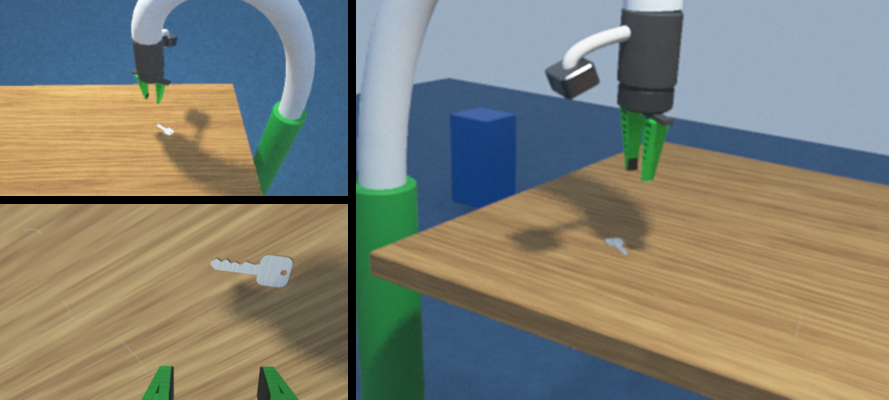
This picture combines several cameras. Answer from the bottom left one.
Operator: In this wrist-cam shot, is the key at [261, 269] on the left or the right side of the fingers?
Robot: right
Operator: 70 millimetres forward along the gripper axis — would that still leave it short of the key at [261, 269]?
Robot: yes
